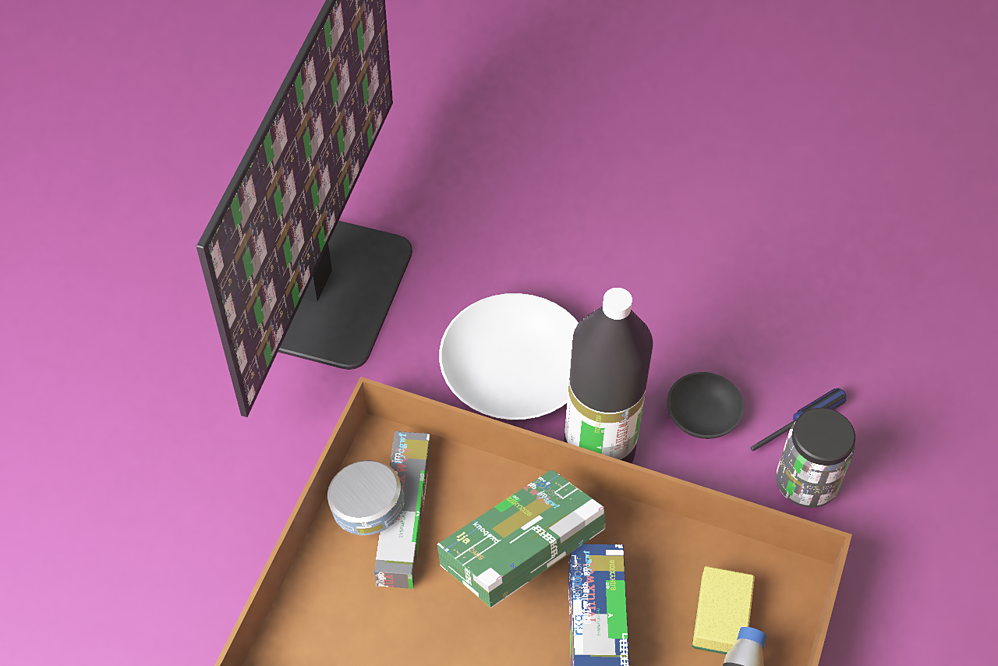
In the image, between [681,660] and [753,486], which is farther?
[753,486]

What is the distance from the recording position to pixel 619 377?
158.8cm

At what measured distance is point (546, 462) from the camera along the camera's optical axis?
1.758 meters

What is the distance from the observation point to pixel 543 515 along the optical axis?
1.637 meters

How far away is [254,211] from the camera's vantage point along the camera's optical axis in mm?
1564

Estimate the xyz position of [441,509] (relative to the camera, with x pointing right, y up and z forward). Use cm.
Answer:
(-6.8, -21.0, 174.7)

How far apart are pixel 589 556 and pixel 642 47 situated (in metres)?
0.877

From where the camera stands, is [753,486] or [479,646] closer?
[479,646]

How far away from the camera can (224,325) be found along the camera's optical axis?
1.562 metres

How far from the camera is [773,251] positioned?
1.973 meters

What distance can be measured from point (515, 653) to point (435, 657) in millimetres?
90

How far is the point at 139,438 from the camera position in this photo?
1.803m

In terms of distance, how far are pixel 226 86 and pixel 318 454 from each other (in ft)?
2.091

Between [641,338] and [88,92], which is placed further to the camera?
[88,92]

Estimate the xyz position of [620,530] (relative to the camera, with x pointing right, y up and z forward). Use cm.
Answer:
(14.3, -23.3, 173.3)

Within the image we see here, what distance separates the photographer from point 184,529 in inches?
68.26

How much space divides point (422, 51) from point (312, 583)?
2.840 feet
